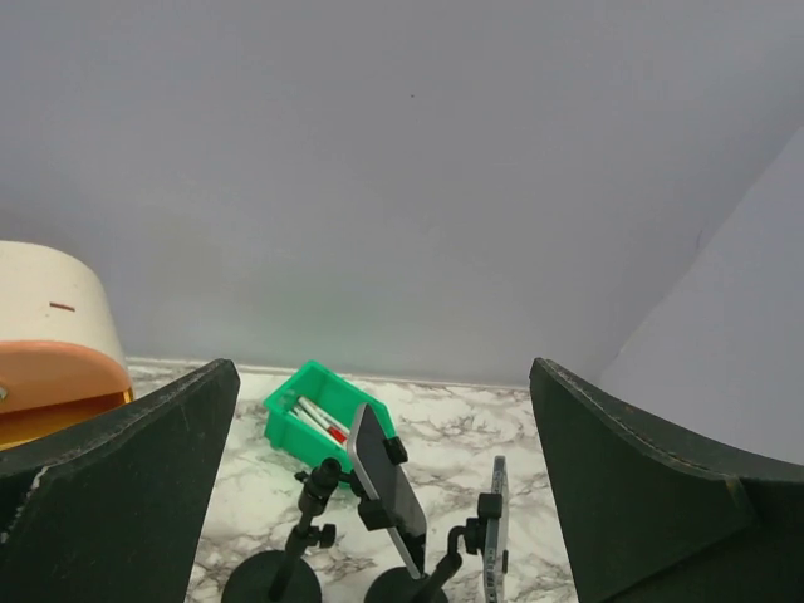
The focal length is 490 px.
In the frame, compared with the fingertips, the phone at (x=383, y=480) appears lower.
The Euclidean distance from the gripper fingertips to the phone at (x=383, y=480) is 0.285 m.
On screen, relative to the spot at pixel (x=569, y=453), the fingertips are higher.
